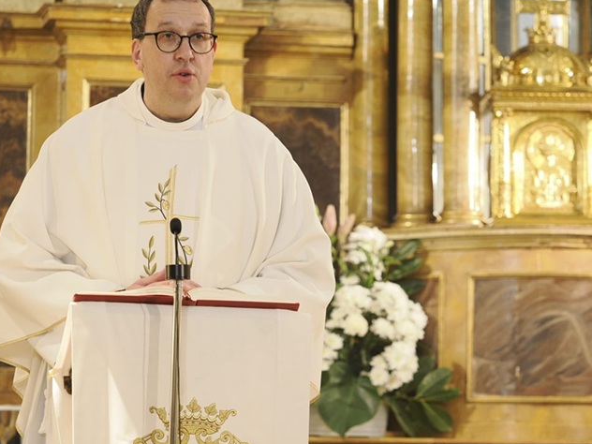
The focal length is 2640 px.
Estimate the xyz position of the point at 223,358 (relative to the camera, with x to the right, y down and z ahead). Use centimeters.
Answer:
(-19, 35, 686)

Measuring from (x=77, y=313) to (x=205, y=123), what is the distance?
166 centimetres

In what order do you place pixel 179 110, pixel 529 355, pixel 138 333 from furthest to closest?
pixel 529 355 > pixel 179 110 > pixel 138 333

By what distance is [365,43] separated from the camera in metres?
16.8

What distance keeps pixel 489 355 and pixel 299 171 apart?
620cm

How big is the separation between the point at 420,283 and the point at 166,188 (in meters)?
6.98

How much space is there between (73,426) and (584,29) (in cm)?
1112

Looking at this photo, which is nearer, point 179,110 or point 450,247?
point 179,110

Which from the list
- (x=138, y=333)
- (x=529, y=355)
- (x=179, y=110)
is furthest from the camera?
(x=529, y=355)

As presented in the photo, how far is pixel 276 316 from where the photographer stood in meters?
6.97

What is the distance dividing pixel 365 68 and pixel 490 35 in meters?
1.25

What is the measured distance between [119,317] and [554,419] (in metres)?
7.78

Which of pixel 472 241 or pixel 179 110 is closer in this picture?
pixel 179 110

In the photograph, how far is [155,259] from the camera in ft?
26.1

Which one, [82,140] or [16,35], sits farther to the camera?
[16,35]

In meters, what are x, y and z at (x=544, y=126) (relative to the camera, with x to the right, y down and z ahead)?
(1.50, -0.57, 15.95)

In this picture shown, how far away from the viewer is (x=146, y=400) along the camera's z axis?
6809mm

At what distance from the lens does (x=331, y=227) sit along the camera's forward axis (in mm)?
15101

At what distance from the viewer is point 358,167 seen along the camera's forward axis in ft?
54.7

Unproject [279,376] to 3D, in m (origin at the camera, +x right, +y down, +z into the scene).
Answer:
(-0.04, 0.41, 6.98)

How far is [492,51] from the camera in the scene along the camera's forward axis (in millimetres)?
16826

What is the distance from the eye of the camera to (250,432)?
22.6 feet

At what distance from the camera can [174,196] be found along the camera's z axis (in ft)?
26.7
